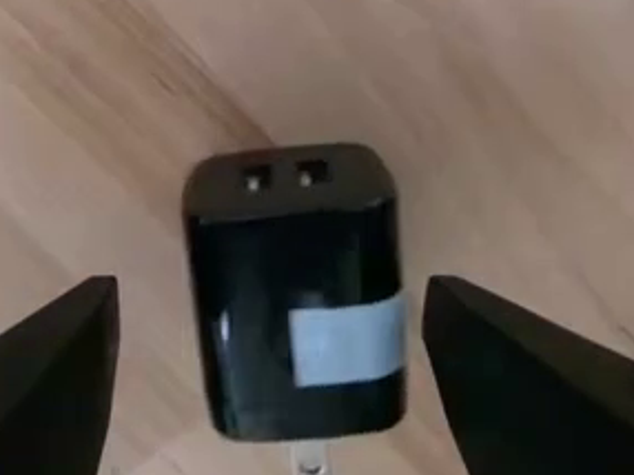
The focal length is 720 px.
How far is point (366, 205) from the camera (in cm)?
10.1
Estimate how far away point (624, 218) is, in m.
0.13
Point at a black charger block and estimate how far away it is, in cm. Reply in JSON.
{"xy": [295, 318], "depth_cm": 10.5}
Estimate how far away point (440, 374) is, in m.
0.10
